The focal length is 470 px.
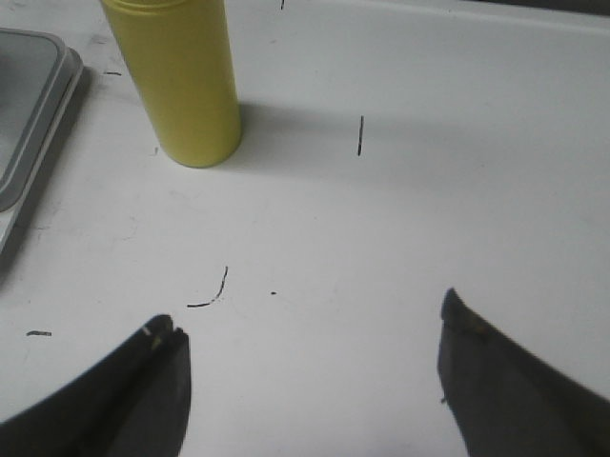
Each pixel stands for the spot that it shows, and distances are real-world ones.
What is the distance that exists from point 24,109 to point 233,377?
23.0cm

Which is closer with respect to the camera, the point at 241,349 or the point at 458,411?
the point at 458,411

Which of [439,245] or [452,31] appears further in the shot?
[452,31]

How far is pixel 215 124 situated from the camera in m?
0.315

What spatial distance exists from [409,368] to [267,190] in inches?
6.13

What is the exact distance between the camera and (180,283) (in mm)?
313

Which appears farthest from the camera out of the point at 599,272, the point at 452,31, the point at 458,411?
the point at 452,31

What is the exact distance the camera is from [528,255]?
32.8cm

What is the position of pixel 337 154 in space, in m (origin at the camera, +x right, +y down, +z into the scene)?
(0.028, -0.048, 0.361)

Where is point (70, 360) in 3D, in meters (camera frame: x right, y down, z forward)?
(-0.142, 0.087, 0.290)

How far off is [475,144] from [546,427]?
329 millimetres

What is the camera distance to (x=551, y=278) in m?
0.321

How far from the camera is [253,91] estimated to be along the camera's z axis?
0.385 metres

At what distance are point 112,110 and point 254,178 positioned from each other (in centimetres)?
12.8

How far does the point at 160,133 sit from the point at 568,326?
300 mm

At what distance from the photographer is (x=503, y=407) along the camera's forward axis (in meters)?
0.082

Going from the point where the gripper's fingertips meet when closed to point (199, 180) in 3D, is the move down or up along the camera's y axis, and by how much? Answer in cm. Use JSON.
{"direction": "up", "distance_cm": 5.9}

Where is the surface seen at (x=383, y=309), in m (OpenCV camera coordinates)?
(0.054, 0.061, 0.309)

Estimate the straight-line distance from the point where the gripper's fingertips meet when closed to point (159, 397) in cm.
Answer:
3.8

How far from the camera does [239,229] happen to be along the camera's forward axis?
33.1 centimetres

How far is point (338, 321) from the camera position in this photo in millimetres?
305

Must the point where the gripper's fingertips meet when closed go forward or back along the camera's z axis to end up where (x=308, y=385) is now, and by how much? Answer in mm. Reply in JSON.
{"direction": "forward", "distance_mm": 171}

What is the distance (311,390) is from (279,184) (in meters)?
0.146

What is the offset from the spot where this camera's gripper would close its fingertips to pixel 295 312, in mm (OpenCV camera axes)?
(-7, 31, 191)

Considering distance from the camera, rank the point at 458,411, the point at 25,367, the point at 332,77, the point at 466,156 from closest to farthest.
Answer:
the point at 458,411
the point at 25,367
the point at 466,156
the point at 332,77

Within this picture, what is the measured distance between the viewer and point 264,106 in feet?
1.245
